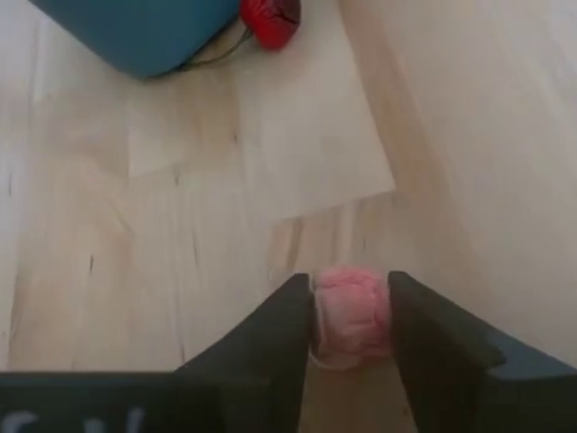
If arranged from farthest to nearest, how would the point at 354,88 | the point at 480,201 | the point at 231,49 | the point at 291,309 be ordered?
the point at 231,49 > the point at 354,88 > the point at 480,201 > the point at 291,309

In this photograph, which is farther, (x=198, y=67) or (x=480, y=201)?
(x=198, y=67)

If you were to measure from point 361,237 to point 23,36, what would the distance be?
0.194 m

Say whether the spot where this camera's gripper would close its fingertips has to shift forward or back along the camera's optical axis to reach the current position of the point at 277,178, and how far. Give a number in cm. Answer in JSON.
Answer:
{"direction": "forward", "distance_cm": 2.3}

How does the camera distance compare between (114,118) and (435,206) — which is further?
(114,118)

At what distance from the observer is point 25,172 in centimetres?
16.5

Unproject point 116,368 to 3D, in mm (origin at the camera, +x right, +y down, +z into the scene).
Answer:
(-53, 47, 124)

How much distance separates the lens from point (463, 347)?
0.207 ft

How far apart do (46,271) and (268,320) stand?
108 mm

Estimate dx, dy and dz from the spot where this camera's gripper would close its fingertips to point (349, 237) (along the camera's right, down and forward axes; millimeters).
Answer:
(0, -13, 10)

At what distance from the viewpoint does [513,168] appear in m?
0.111

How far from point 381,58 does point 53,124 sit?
13.7 centimetres

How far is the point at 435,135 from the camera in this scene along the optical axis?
0.121 m

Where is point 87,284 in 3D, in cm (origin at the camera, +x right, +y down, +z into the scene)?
(-6.9, 2.3, 13.8)

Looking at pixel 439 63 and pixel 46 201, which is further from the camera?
pixel 46 201

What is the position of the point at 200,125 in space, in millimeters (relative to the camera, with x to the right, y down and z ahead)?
(-33, -34, 148)

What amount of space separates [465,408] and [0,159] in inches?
7.62

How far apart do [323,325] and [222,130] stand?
0.268 ft

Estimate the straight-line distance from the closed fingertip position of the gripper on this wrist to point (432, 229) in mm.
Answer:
28

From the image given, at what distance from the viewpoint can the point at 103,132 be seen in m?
0.160

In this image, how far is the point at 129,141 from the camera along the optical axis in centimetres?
15.5

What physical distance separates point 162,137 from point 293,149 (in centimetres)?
5.3

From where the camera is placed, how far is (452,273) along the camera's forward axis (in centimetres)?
10.6

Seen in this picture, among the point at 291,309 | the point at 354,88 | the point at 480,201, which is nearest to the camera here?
the point at 291,309

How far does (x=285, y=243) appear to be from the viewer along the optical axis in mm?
123

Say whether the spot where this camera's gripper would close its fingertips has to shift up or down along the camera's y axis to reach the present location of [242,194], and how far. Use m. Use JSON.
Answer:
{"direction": "up", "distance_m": 0.027}

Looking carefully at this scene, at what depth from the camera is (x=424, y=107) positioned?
12.5 cm
